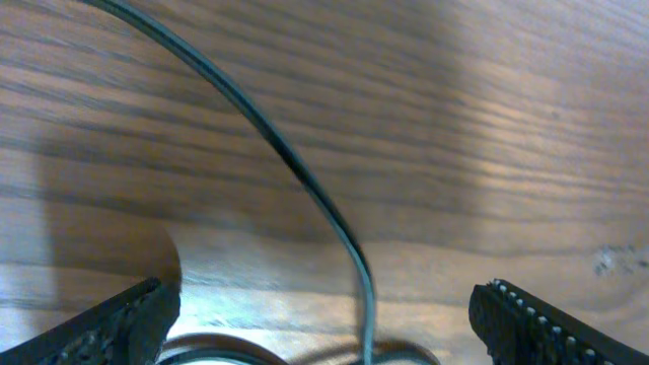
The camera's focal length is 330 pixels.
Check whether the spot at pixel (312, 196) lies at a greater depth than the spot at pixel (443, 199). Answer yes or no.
no
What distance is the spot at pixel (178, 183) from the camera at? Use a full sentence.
In camera coordinates, the spot at pixel (178, 183) has a depth of 9.6 cm.
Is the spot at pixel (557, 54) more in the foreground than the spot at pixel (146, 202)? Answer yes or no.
no
